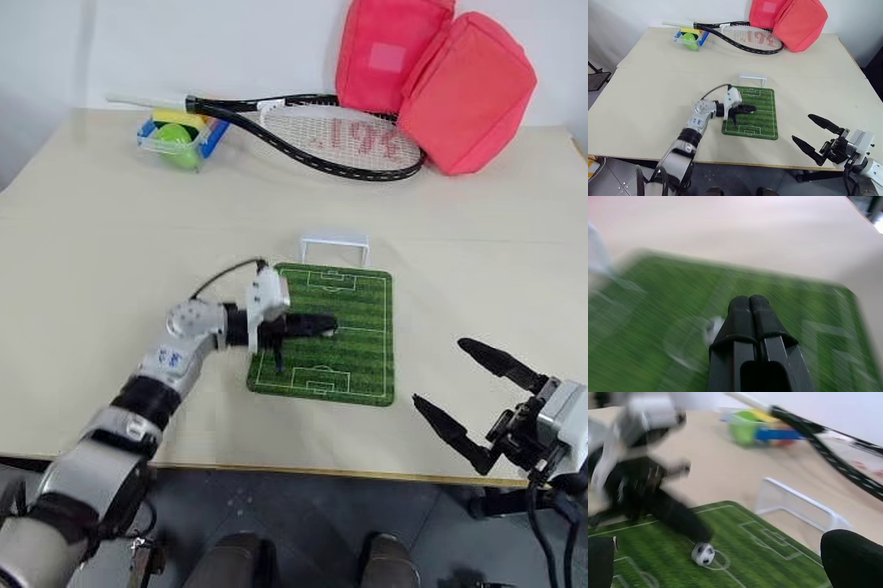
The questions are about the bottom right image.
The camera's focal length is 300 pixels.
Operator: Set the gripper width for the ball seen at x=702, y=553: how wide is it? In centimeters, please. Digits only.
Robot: 2.2
